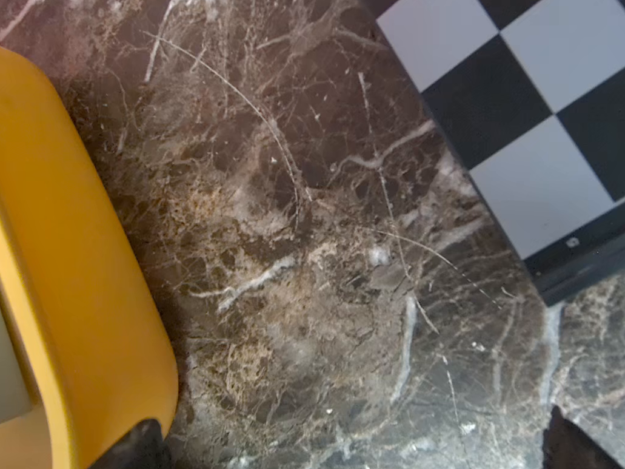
> depth from camera for the point at (416, 8)
Report lengths in cm. Leave out the unit.
12.2
> how far away is the point at (206, 263) from the camera in this shot
Report lengths in cm. Leave out the unit.
20.8
> what is distance of the point at (111, 192) to the camera
Report lengths in cm. Leave out the unit.
23.4
> Can you tell me which is farther away, the point at (397, 304) or the point at (234, 187)?
point at (234, 187)
> Any idea how far the point at (200, 108) is from the point at (234, 187)? Report lengths in cm. Leave out the unit.
4.2
